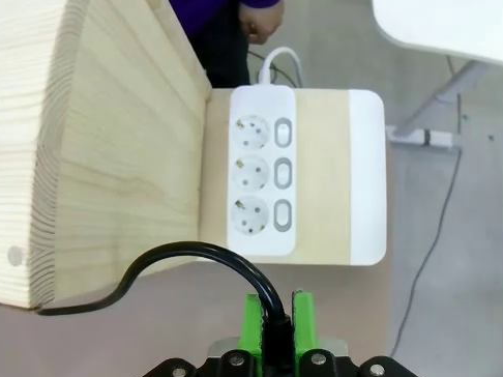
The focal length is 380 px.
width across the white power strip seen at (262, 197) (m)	0.069
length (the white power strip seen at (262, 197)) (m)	0.176
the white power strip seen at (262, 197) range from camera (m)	0.369
